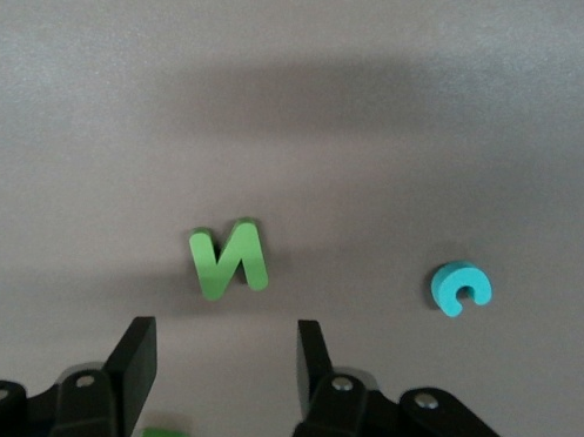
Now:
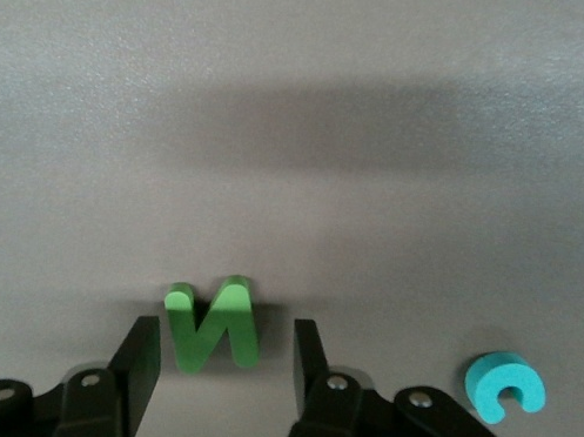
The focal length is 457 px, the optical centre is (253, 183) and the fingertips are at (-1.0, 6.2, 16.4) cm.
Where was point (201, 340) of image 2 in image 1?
[221, 270]
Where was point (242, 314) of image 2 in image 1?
[253, 247]
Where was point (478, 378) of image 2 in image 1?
[440, 282]
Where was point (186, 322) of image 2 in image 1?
[208, 256]
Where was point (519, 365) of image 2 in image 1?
[471, 269]
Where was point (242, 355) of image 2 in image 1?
[255, 280]
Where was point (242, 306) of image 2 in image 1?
[252, 241]
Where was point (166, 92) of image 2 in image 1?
[178, 71]
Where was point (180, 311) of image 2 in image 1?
[202, 248]
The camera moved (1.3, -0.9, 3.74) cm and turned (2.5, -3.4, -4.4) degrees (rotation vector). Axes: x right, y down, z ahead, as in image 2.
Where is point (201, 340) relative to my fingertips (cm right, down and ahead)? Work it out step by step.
Same point in image 1: (221, 270)
Lens distortion: small
Corrected for the turn = (221, 270) rotated by (-2.5, 3.4, 4.4) degrees = (241, 289)
Shift in y = 289 - 340 = -51 px
Pixels from centre = 289 - 183 = 106 px
Depth = (focal length · move down - pixels from centre · move ahead) / shift = (457 · (-0.9) - 106 · 3.74) / (-51) = (-411.3 - 396.44) / (-51) = -807.74 / (-51) = 15.8 cm
Right of the camera = (x - centre x) · depth / focal length = (201 - 253) · 15.8 / 457 = -1.8 cm
Down from the camera = (y - centre y) · depth / focal length = (340 - 183) · 15.8 / 457 = 5.4 cm
Offset = (right, down, depth) - fingertips = (-1.8, 5.4, 15.8) - (-1.0, 6.2, 16.4) = (-0.8, -0.8, -0.6) cm
If I closed now, would that point be between the fingertips? yes
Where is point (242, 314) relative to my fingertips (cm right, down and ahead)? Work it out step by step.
Same point in image 1: (253, 247)
Lens distortion: small
Corrected for the turn = (253, 247) rotated by (-2.5, 3.4, 4.4) degrees = (274, 268)
Shift in y = 268 - 314 = -46 px
Pixels from centre = 268 - 183 = 85 px
Depth = (focal length · move down - pixels from centre · move ahead) / shift = (457 · (-0.9) - 85 · 3.74) / (-46) = (-411.3 - 317.9) / (-46) = -729.2 / (-46) = 15.9 cm
Right of the camera = (x - centre x) · depth / focal length = (242 - 253) · 15.9 / 457 = -0.4 cm
Down from the camera = (y - centre y) · depth / focal length = (314 - 183) · 15.9 / 457 = 4.6 cm
Offset = (right, down, depth) - fingertips = (-0.4, 4.6, 15.9) - (-1.0, 6.2, 16.4) = (0.6, -1.6, -0.5) cm
If I closed now, would that point be between the fingertips? maybe
